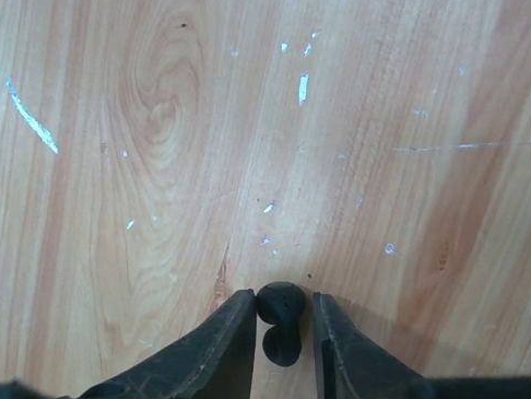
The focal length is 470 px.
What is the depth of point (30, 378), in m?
0.203
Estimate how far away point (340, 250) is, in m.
0.146
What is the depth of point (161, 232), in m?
0.165
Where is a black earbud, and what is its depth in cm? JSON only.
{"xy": [279, 304], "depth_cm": 14.8}
